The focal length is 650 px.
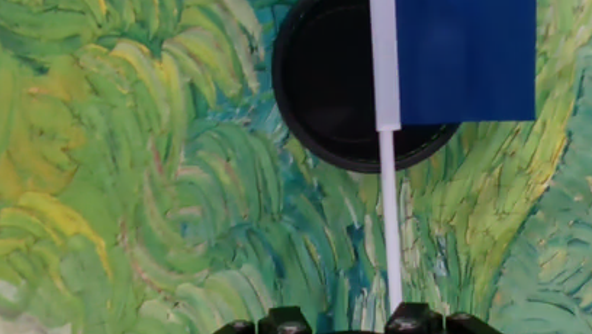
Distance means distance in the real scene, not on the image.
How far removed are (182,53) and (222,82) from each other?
0.03 meters

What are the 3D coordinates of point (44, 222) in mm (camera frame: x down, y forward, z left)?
(30, 376, 137)

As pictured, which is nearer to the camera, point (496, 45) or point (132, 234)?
point (496, 45)

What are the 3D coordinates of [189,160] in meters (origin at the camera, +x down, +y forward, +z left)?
(-0.004, 0.372, 0.059)

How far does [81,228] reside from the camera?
376 mm

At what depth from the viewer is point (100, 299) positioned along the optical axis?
1.247ft

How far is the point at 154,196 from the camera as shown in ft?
1.23

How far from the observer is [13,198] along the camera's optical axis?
37.4cm

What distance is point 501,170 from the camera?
0.38 meters

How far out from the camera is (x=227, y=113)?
0.37 meters

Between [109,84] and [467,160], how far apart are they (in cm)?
20.5

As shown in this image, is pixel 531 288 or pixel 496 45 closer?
pixel 496 45

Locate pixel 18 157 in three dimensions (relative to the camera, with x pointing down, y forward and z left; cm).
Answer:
(-0.5, 37.2, 15.0)

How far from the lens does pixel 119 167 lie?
37.3 centimetres

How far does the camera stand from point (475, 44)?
29.1 centimetres

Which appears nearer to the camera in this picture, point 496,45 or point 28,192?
point 496,45

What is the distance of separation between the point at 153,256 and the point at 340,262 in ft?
0.34

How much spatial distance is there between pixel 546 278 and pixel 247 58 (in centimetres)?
21.7

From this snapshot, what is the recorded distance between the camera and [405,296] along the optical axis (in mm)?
381

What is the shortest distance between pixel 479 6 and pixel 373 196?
127 millimetres

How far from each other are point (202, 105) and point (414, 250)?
5.77 inches
